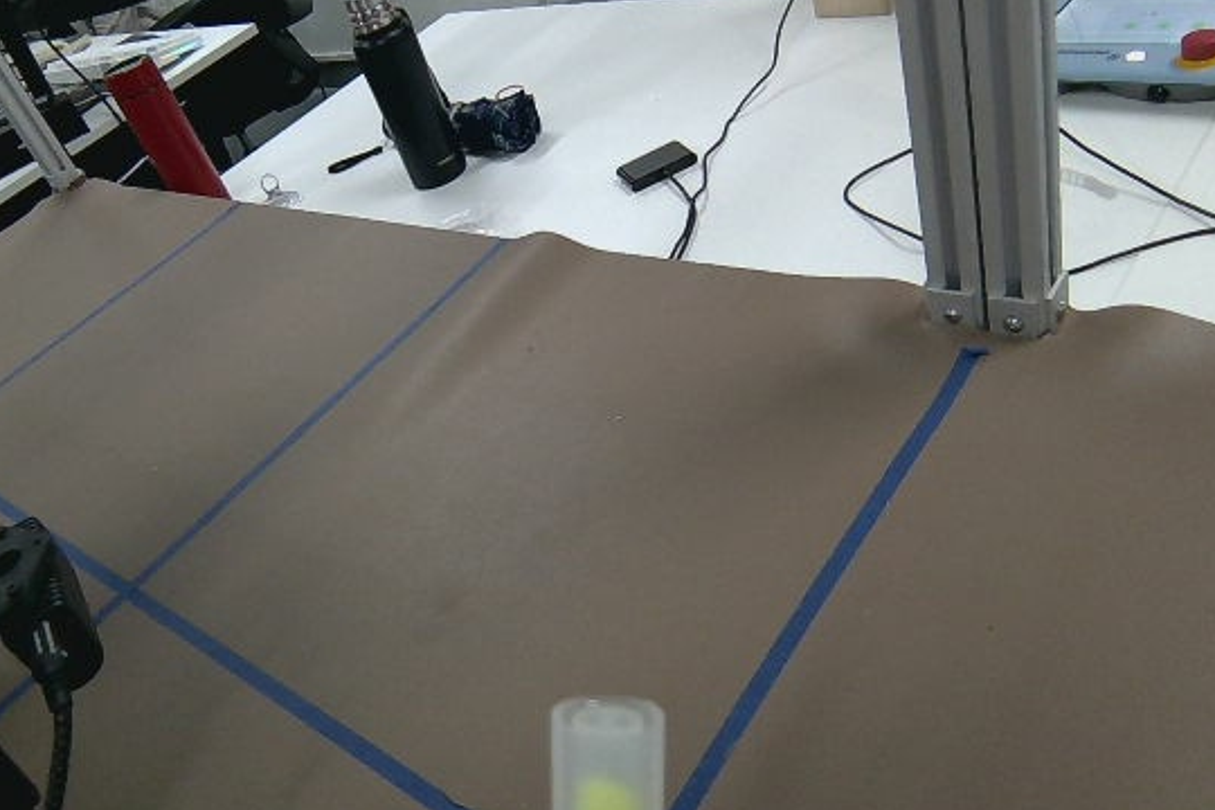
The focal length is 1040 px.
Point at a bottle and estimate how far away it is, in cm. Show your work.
Pixel: (385, 41)
Edges: (373, 97), (431, 72)
Span in the image = sqrt((431 - 373)^2 + (97 - 72)^2) = 63 px
Actual span ≈ 7.1 cm
Distance from the camera = focal length * actual span / span in the image = 1040 * 7.1 / 63 = 117.2 cm
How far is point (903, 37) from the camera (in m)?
0.488
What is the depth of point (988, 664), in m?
0.431
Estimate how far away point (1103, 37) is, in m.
0.913
